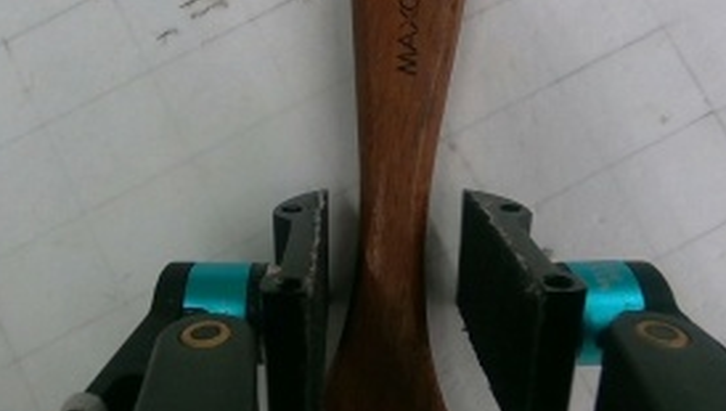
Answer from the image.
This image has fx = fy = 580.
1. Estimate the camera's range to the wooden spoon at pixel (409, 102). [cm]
9cm
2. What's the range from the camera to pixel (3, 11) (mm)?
114mm
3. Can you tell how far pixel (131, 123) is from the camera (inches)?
4in
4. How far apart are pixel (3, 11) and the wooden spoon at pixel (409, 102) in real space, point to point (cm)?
9cm
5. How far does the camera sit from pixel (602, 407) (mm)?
68mm
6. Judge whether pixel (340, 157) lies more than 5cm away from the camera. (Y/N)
Y
